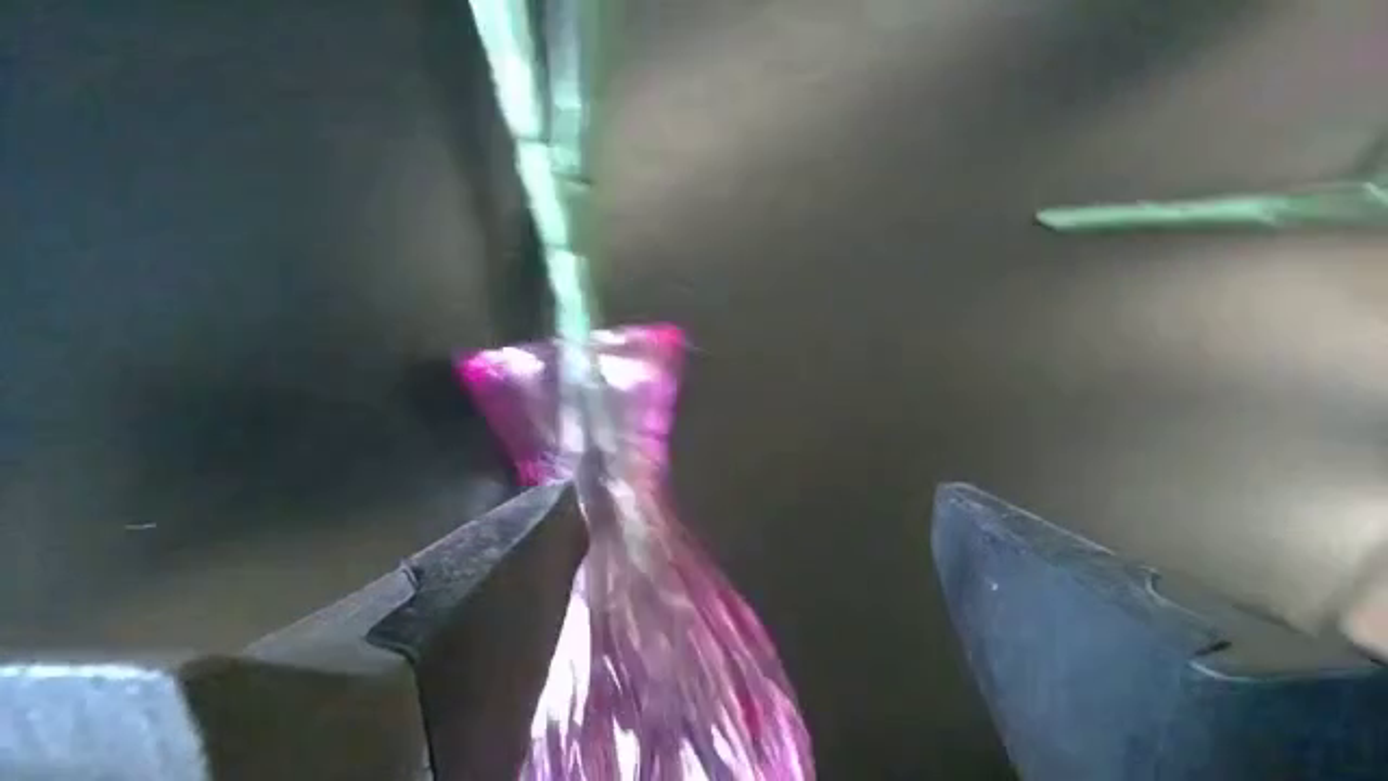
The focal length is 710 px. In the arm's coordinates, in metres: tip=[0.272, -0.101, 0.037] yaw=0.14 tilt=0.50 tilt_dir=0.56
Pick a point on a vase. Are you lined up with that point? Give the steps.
Vase: at (653, 632)
Spot straight below the gripper: (652, 457)
Gap right in the image ≈ -0.011 m
Gap up in the image ≈ -0.025 m
Image right, in the arm's axes = (cos(yaw), sin(yaw)) = (cos(0.14), sin(0.14)) = (0.990, 0.140)
Image up, in the arm's axes = (-sin(yaw), cos(yaw)) = (-0.140, 0.990)
Move = gap right × image right + gap up × image up = -0.011 × (0.990, 0.140) + (-0.025) × (-0.140, 0.990) = (-0.007, -0.026) m
New position = tip + move = (0.272, -0.101) + (-0.007, -0.026) = (0.265, -0.127) m
Length of the move = √((-0.007)² + (-0.026)²) = 0.027 m
Lined up (within 0.02 m)? 0.027 ≥ 0.02, so no
